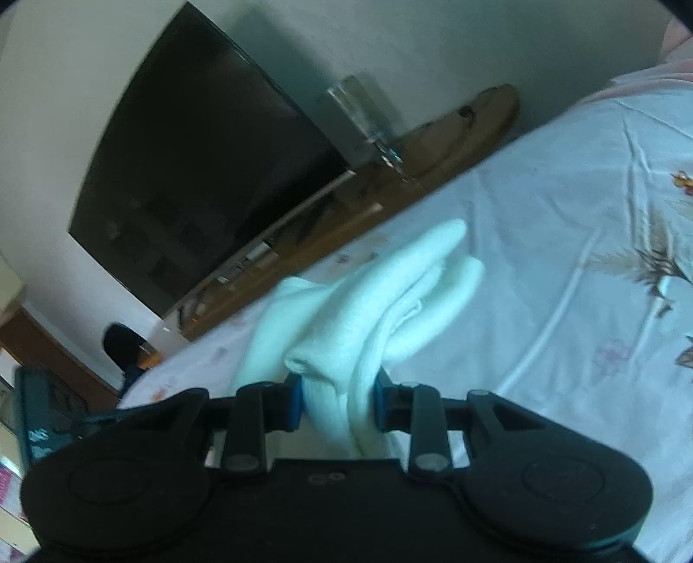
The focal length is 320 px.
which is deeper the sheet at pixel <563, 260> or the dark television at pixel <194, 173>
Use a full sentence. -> Between the sheet at pixel <563, 260> and the dark television at pixel <194, 173>, the object deeper in the scene is the dark television.
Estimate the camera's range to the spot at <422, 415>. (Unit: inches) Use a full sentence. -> Measured from the camera, the spot at <422, 415> is 3.0 inches away.
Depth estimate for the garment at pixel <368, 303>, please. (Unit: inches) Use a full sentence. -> From the lens, the garment at pixel <368, 303> is about 4.8 inches away.
